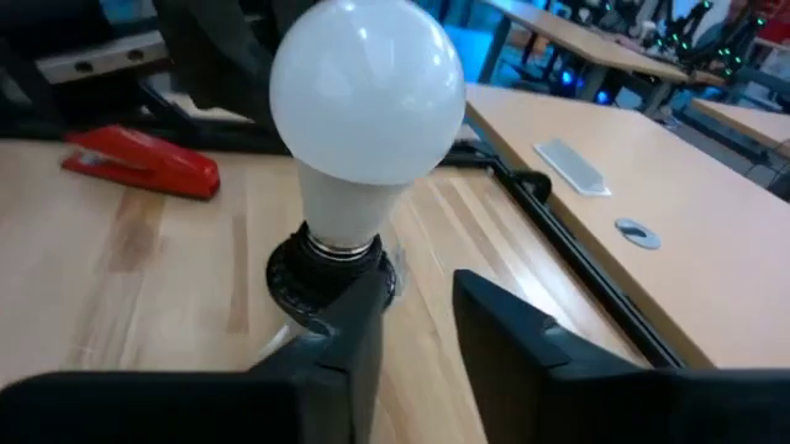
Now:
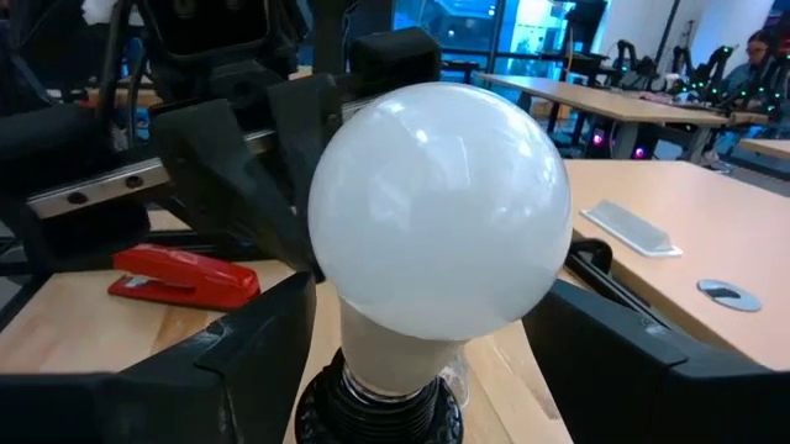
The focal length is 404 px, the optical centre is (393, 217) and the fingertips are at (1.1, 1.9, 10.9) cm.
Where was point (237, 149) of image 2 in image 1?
[240, 33]
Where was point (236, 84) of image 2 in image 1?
out of view
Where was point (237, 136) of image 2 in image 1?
[240, 18]
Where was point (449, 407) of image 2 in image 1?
[388, 272]
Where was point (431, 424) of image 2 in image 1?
[374, 270]
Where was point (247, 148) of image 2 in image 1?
[250, 31]
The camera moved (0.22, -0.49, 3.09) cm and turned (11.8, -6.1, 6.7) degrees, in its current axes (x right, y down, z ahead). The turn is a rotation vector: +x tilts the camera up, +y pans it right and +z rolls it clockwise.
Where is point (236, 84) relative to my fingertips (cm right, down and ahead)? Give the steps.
Same point in image 1: out of view, so can't triangulate
Depth ≈ 16.9 cm
Right of the camera = (x - centre x) · depth / focal length = (236 - 393) · 16.9 / 404 = -6.6 cm
Down from the camera = (y - centre y) · depth / focal length = (84 - 217) · 16.9 / 404 = -5.6 cm
From the fingertips = (right, down, depth) - fingertips = (-6.6, -5.6, 16.9) - (1.1, 1.9, 10.9) = (-7.7, -7.5, 6.0) cm
Between the fingers? no
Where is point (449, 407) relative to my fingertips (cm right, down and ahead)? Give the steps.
Same point in image 1: (388, 272)
Lens distortion: small
Corrected for the turn = (388, 272) rotated by (-11.8, 6.1, -6.7) degrees = (444, 359)
Shift in y = 359 - 407 = -48 px
Pixels from centre = 359 - 217 = 142 px
Depth = (focal length · move down - pixels from centre · move ahead) / shift = (404 · (-0.49) - 142 · 3.09) / (-48) = (-197.96 - 438.78) / (-48) = -636.74 / (-48) = 13.3 cm
Right of the camera = (x - centre x) · depth / focal length = (449 - 393) · 13.3 / 404 = 1.8 cm
Down from the camera = (y - centre y) · depth / focal length = (407 - 217) · 13.3 / 404 = 6.3 cm
From the fingertips = (right, down, depth) - fingertips = (1.8, 6.3, 13.3) - (1.1, 1.9, 10.9) = (0.7, 4.4, 2.4) cm
Between the fingers? no
